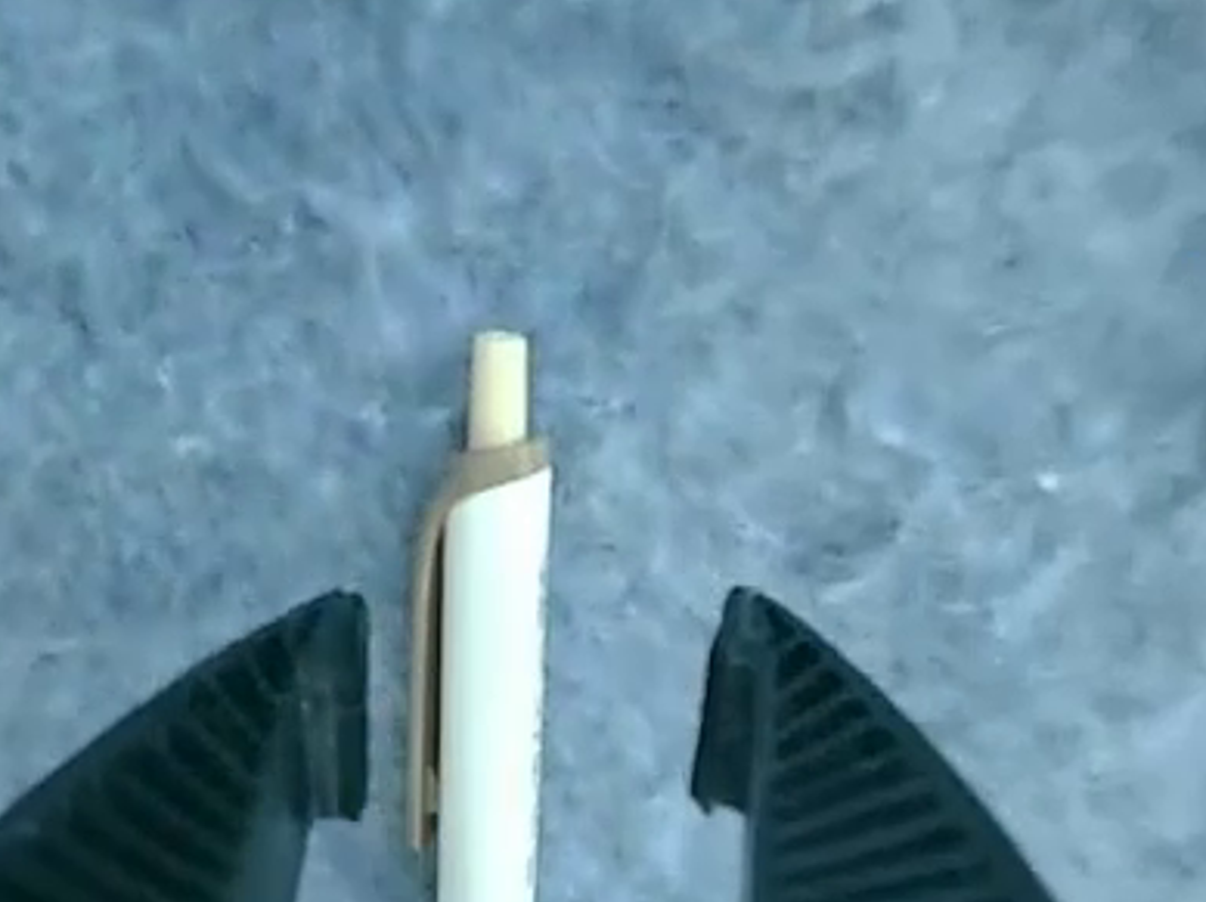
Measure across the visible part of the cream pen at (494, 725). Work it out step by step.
Real span ≈ 1.3 cm
Endpoints: (411, 723), (541, 727)
Span in pixels = sqrt((541 - 411)^2 + (727 - 723)^2) = 130 px
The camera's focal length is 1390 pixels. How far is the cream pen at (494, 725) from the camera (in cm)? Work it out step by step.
Depth = focal length * real span / span in pixels = 1390 * 1.3 / 130 = 13.9 cm
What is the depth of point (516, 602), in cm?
13.6
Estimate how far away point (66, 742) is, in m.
0.156
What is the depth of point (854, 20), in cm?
13.0
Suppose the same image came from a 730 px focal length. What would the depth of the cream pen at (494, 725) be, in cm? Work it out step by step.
Depth = focal length * real span / span in pixels = 730 * 1.3 / 130 = 7.3 cm
